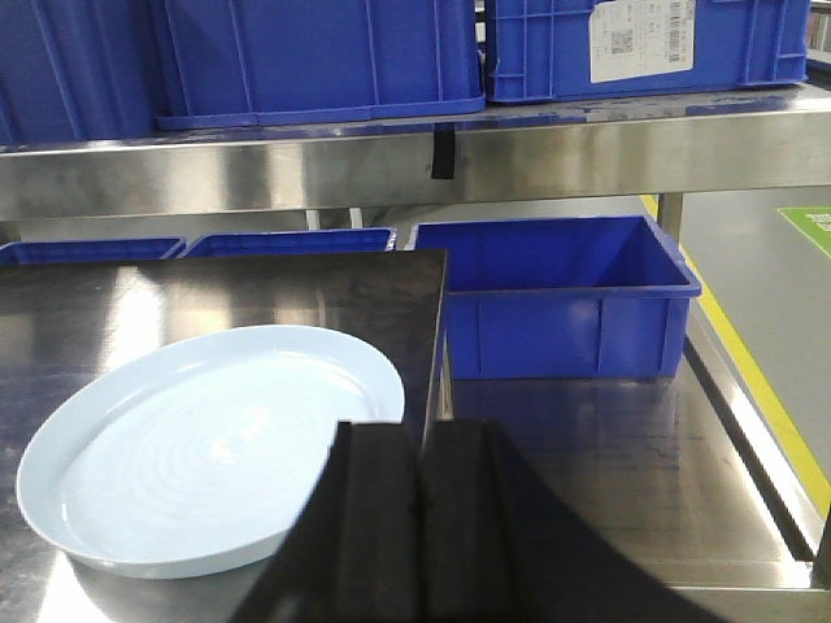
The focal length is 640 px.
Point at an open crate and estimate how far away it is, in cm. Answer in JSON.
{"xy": [560, 297], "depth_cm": 104.5}
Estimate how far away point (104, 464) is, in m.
0.327
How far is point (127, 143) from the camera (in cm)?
55.6
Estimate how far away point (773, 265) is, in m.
2.329
